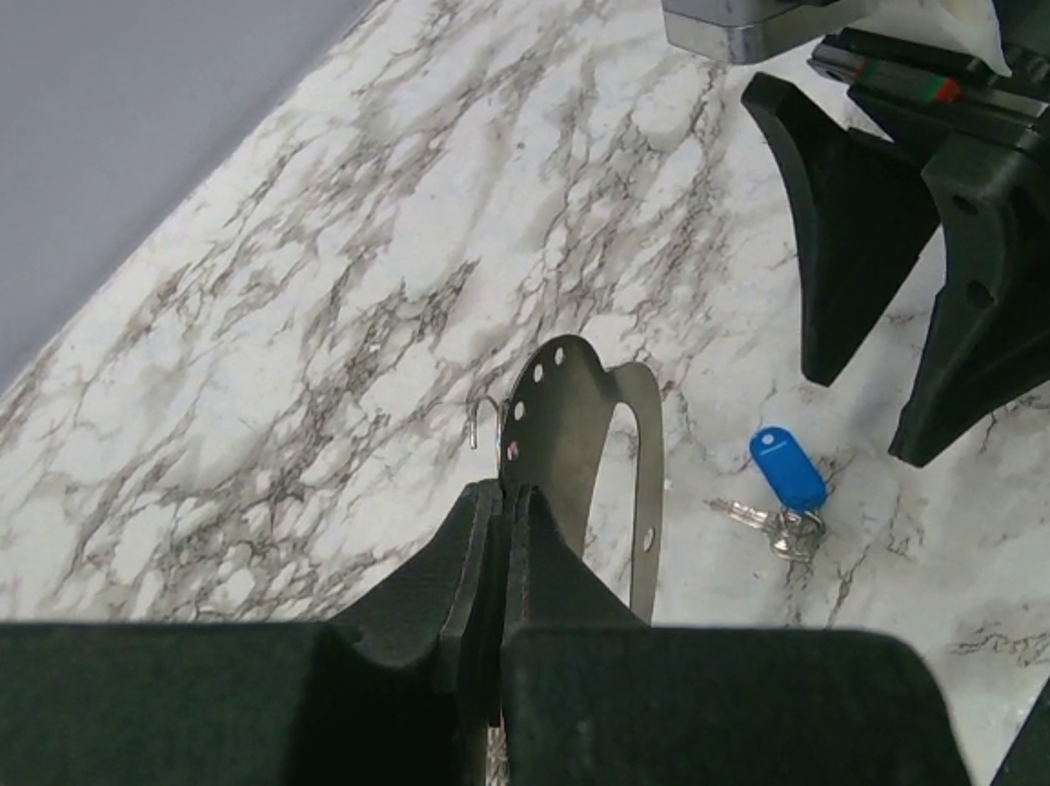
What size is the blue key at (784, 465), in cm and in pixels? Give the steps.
True size ≈ 4.8 cm
Endpoints: (761, 429), (814, 510)
Apparent size = √((814 - 761)² + (510 - 429)²) = 97 px
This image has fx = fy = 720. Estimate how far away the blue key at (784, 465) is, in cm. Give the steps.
Distance = focal length × true size / apparent size = 720 × 4.8 / 97 = 35.6 cm
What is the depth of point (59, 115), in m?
0.559
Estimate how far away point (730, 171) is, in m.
0.445
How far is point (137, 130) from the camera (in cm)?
60.4
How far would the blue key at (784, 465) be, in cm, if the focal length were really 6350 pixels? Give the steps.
Distance = focal length × true size / apparent size = 6350 × 4.8 / 97 = 314.2 cm
